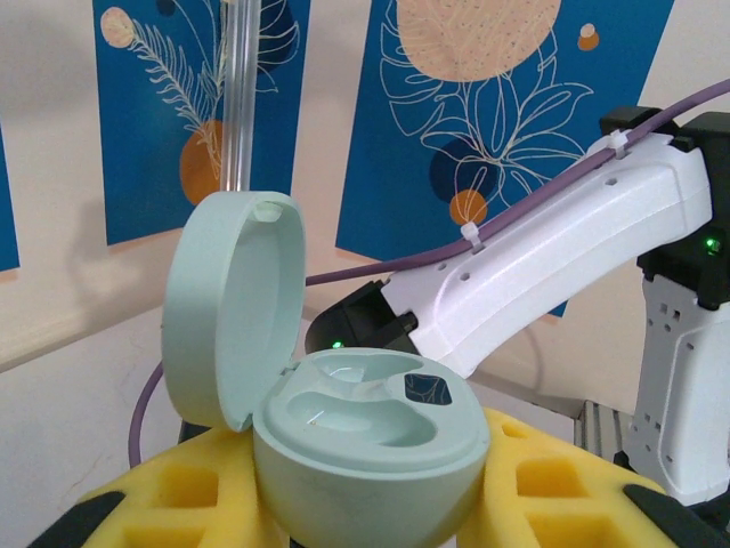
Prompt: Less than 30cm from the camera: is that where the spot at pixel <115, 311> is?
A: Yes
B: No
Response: B

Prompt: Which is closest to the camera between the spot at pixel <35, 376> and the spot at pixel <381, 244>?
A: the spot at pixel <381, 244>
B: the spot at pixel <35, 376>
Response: B

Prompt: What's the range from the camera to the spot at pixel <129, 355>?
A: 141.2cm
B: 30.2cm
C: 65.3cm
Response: C

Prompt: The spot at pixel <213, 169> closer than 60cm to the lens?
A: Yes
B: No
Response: B

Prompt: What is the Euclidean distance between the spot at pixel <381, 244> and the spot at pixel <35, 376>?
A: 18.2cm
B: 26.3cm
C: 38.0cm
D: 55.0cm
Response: D

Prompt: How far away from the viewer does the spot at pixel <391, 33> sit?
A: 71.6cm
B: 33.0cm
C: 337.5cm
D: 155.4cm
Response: A

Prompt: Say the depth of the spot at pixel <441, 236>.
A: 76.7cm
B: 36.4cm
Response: A

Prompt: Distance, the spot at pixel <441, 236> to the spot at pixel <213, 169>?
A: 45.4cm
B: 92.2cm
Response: A

